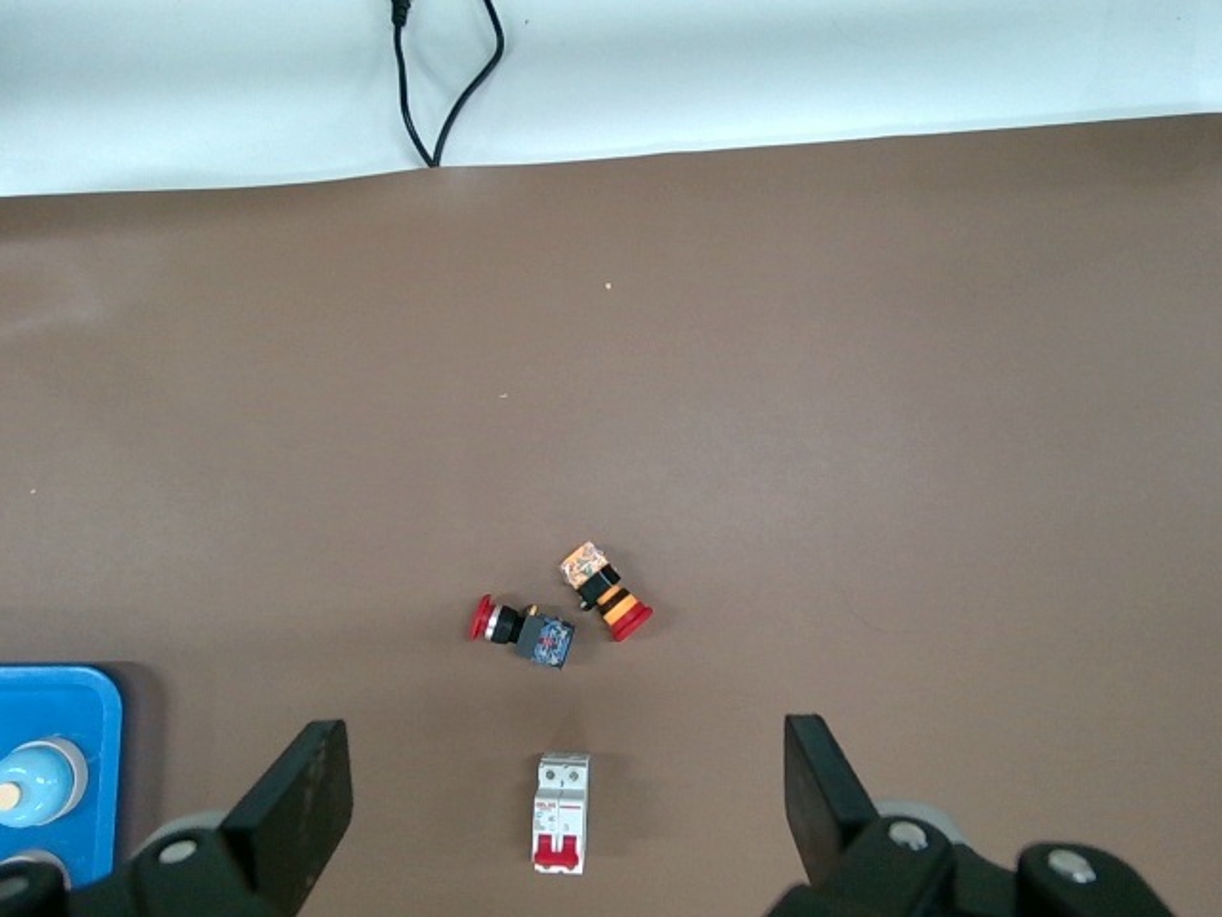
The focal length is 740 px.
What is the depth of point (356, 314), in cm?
62.8
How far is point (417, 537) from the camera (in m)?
0.607
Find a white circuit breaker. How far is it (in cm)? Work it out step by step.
Pixel: (558, 839)
Edge pixels: (535, 811), (585, 814)
Size in the image = sqrt((585 - 535)**2 + (814 - 811)**2) = 50 px
Physical size ~ 3.5 cm
Distance = focal length * physical size / size in the image = 740 * 3.5 / 50 = 51.8 cm
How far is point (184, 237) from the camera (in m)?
0.639
